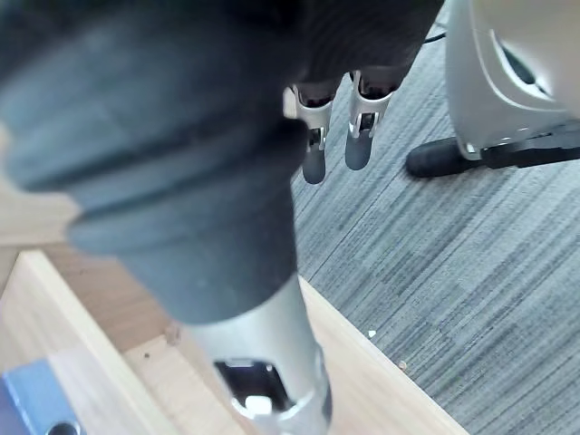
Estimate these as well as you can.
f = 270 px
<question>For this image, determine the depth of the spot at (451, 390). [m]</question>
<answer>0.528 meters or so.</answer>
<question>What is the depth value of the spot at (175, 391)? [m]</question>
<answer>Close to 0.591 meters.</answer>
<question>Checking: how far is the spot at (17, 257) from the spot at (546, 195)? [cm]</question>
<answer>Somewhere around 75.2 centimeters.</answer>
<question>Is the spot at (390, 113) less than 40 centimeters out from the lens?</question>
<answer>No.</answer>
